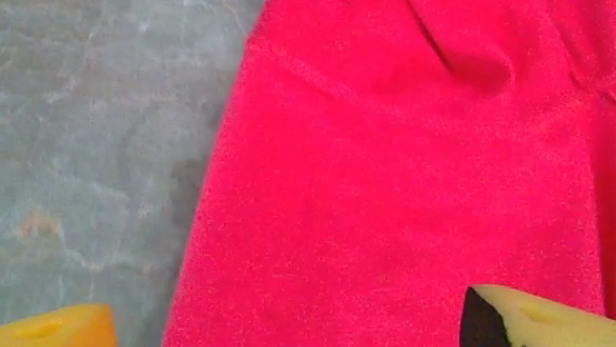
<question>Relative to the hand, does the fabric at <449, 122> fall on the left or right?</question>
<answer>right</answer>
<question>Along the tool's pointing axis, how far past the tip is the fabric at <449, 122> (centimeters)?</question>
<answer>about 14.2 cm</answer>
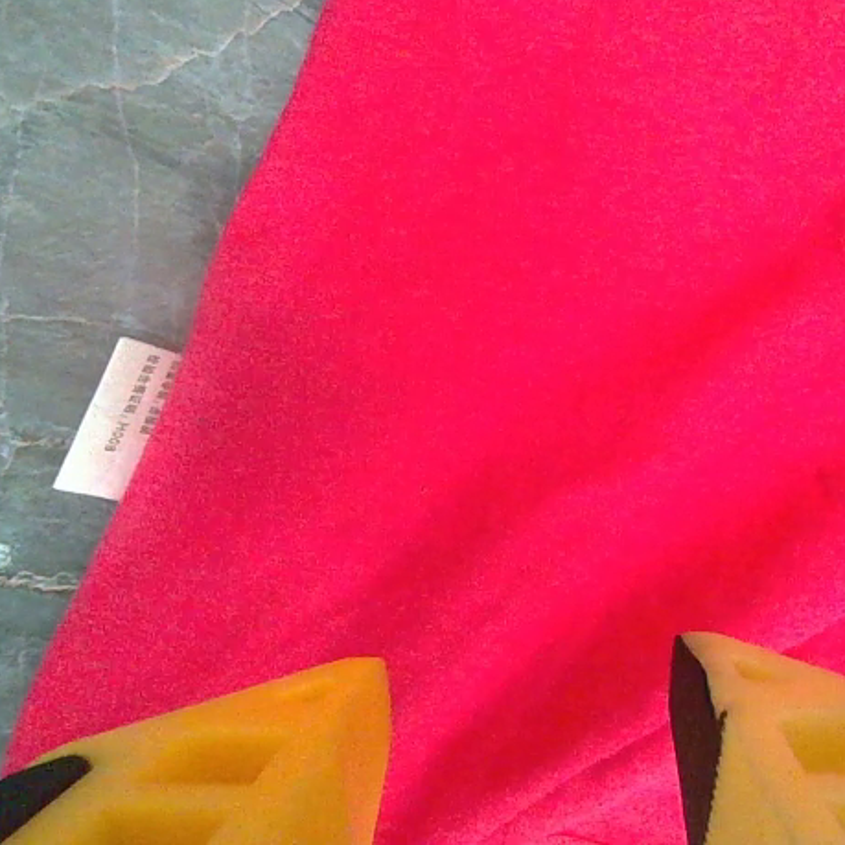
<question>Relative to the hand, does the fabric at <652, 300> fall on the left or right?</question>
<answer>right</answer>
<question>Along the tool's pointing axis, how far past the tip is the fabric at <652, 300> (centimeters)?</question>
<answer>about 7.3 cm</answer>
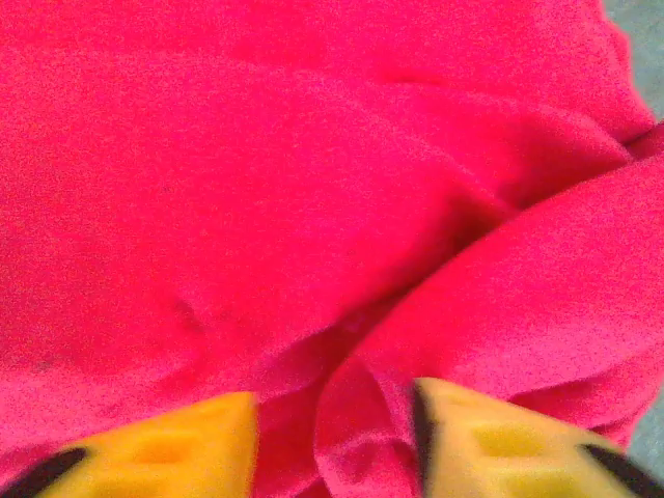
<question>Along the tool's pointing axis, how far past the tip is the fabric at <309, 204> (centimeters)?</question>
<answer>about 3.9 cm</answer>
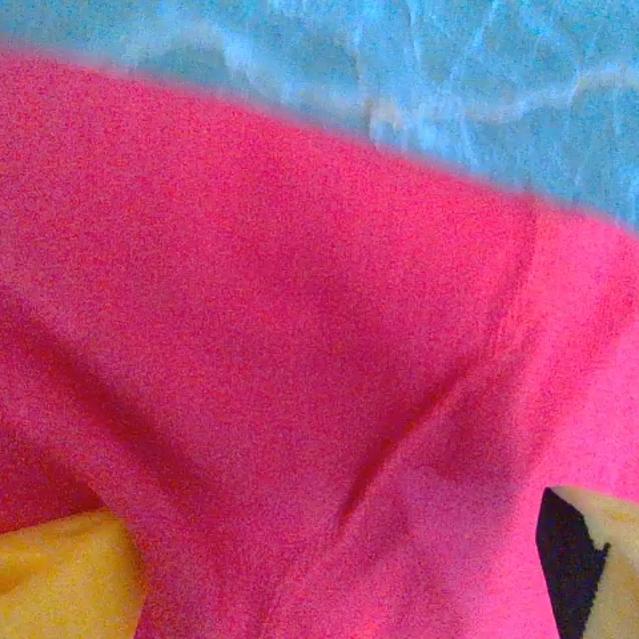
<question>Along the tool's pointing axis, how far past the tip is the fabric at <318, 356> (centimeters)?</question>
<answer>about 1.9 cm</answer>
